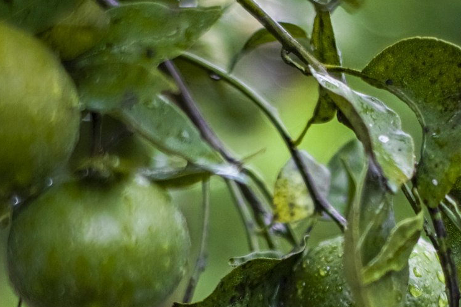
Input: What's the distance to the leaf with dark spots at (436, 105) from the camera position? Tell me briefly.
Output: The leaf with dark spots at (436, 105) appears at a camera distance of 44.3 cm.
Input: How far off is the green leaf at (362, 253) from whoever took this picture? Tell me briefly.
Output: In this image, the depth of the green leaf at (362, 253) is roughly 39.9 cm.
